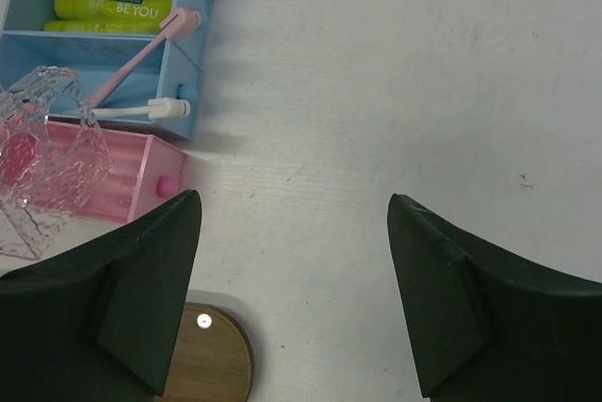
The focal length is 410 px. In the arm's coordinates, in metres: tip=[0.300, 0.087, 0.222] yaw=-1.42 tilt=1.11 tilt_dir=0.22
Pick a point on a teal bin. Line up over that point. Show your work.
Teal bin: pixel (31, 57)
Where the gripper would land: (329, 230)
Gap right in the picture ~ -0.288 m
Gap up in the picture ~ 0.162 m
Picture right, in the arm's axes = (cos(yaw), sin(yaw)) = (cos(-1.42), sin(-1.42)) = (0.150, -0.989)
Picture up, in the arm's axes = (-sin(yaw), cos(yaw)) = (0.989, 0.150)
Move = gap right * picture right + gap up * picture up = -0.288 * (0.150, -0.989) + 0.162 * (0.989, 0.150) = (0.117, 0.309) m
Goal = tip + move = (0.300, 0.087) + (0.117, 0.309) = (0.417, 0.396) m
Distance to move = sqrt(0.117**2 + 0.309**2) = 0.330 m
Lined up before the move (within 0.02 m)? 0.330 >= 0.02, so no
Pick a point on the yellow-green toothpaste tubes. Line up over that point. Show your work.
Yellow-green toothpaste tubes: pixel (113, 8)
Where the gripper would land: (329, 230)
Gap right in the picture ~ -0.211 m
Gap up in the picture ~ 0.213 m
Picture right, in the arm's axes = (cos(yaw), sin(yaw)) = (cos(-1.42), sin(-1.42)) = (0.150, -0.989)
Picture up, in the arm's axes = (-sin(yaw), cos(yaw)) = (0.989, 0.150)
Move = gap right * picture right + gap up * picture up = -0.211 * (0.150, -0.989) + 0.213 * (0.989, 0.150) = (0.179, 0.241) m
Goal = tip + move = (0.300, 0.087) + (0.179, 0.241) = (0.479, 0.328) m
Distance to move = sqrt(0.179**2 + 0.241**2) = 0.300 m
Lined up before the move (within 0.02 m)? 0.300 >= 0.02, so no
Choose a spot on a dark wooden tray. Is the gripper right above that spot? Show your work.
Dark wooden tray: pixel (214, 360)
Where the gripper would land: (329, 230)
Gap right in the picture ~ -0.092 m
Gap up in the picture ~ -0.106 m
Picture right, in the arm's axes = (cos(yaw), sin(yaw)) = (cos(-1.42), sin(-1.42)) = (0.150, -0.989)
Picture up, in the arm's axes = (-sin(yaw), cos(yaw)) = (0.989, 0.150)
Move = gap right * picture right + gap up * picture up = -0.092 * (0.150, -0.989) + (-0.106) * (0.989, 0.150) = (-0.119, 0.075) m
Goal = tip + move = (0.300, 0.087) + (-0.119, 0.075) = (0.181, 0.162) m
Distance to move = sqrt((-0.119)**2 + 0.075**2) = 0.141 m
Lined up (within 0.02 m)? 0.141 >= 0.02, so no
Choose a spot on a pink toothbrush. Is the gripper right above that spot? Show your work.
Pink toothbrush: pixel (125, 68)
Where the gripper would land: (329, 230)
Gap right in the picture ~ -0.174 m
Gap up in the picture ~ 0.136 m
Picture right, in the arm's axes = (cos(yaw), sin(yaw)) = (cos(-1.42), sin(-1.42)) = (0.150, -0.989)
Picture up, in the arm's axes = (-sin(yaw), cos(yaw)) = (0.989, 0.150)
Move = gap right * picture right + gap up * picture up = -0.174 * (0.150, -0.989) + 0.136 * (0.989, 0.150) = (0.108, 0.192) m
Goal = tip + move = (0.300, 0.087) + (0.108, 0.192) = (0.408, 0.279) m
Distance to move = sqrt(0.108**2 + 0.192**2) = 0.220 m
Lined up (within 0.02 m)? 0.220 >= 0.02, so no
